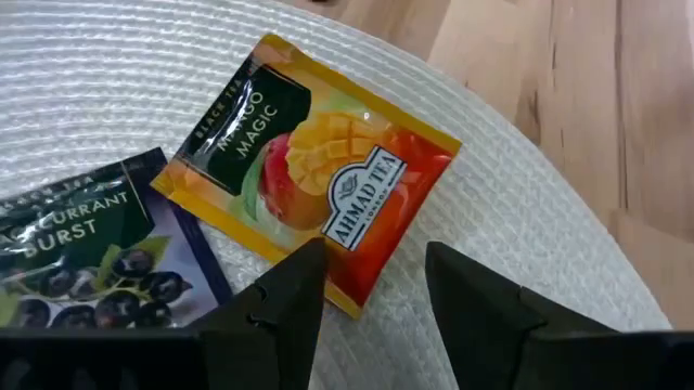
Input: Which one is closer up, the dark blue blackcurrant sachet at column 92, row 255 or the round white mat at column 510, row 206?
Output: The dark blue blackcurrant sachet
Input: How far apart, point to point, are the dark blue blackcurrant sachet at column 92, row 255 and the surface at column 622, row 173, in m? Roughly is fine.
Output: 0.18m
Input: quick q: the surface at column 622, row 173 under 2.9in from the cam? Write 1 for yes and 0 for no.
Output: 0
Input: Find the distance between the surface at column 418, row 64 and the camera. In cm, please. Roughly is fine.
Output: 14cm
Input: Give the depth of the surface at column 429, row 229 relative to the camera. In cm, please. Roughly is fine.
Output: 11cm
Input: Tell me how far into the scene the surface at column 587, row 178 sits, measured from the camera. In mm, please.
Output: 129mm
